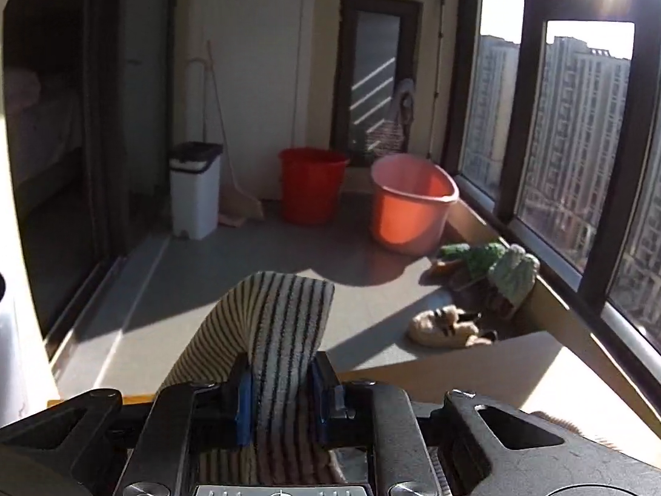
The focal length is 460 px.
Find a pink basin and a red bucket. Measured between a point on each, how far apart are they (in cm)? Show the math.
Pink basin: at (410, 203), depth ~ 190.5 cm
Red bucket: at (311, 184), depth ~ 213.6 cm
Offset in the image plane ~ 42.9 cm
Depth offset = 213.6 - 190.5 = 23.1 cm
Total distance = sqrt(offset in the image plane**2 + depth offset**2) = sqrt(42.9**2 + 23.1**2) = 48.7 cm
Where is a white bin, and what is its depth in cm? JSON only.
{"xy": [193, 188], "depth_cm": 189.7}
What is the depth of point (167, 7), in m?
2.023
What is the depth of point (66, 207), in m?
2.096
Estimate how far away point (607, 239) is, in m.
1.118
